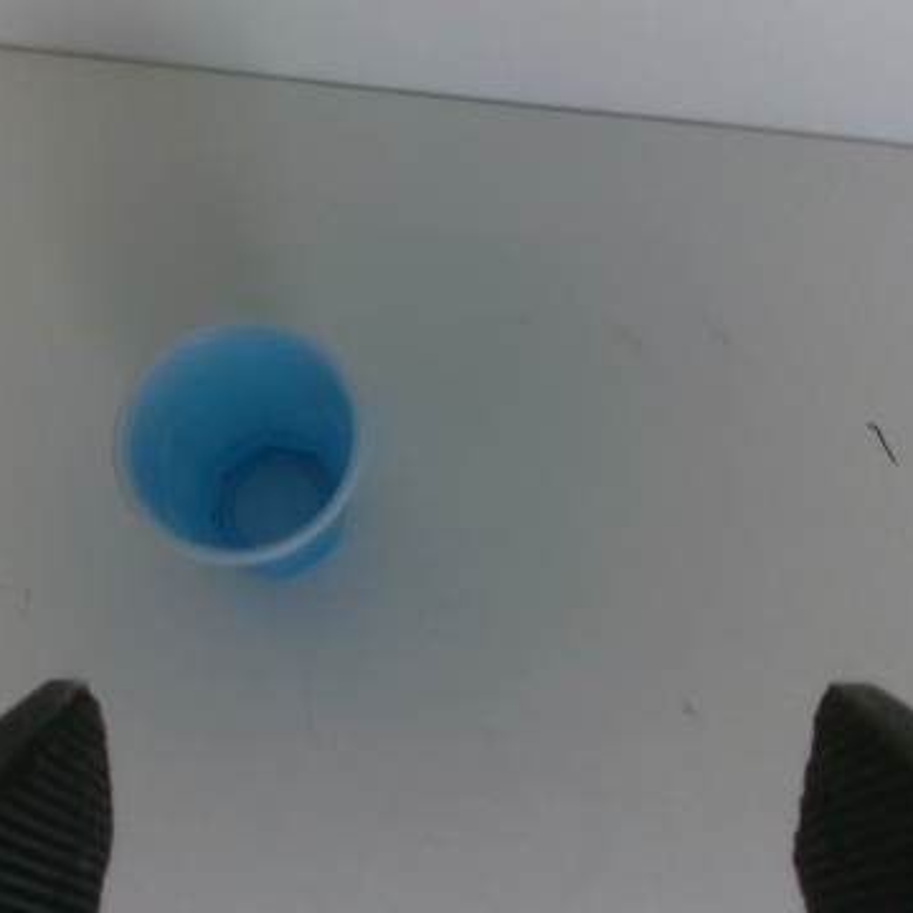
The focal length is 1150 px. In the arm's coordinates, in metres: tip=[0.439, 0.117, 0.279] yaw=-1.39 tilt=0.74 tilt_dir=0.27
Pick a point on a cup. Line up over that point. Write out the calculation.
Cup: pixel (237, 429)
Spot straight below the gripper: (490, 865)
Offset right in the image ≈ -0.083 m
Offset up in the image ≈ 0.138 m
Image right, in the arm's axes = (cos(yaw), sin(yaw)) = (cos(-1.39), sin(-1.39)) = (0.180, -0.984)
Image up, in the arm's axes = (-sin(yaw), cos(yaw)) = (0.984, 0.180)
Move = offset right · image right + offset up · image up = -0.083 · (0.180, -0.984) + 0.138 · (0.984, 0.180) = (0.121, 0.107) m
Goal = tip + move = (0.439, 0.117) + (0.121, 0.107) = (0.560, 0.224) m
Length of the move = √(0.121² + 0.107²) = 0.162 m
Lined up before the move (within 0.02 m)? 0.162 ≥ 0.02, so no
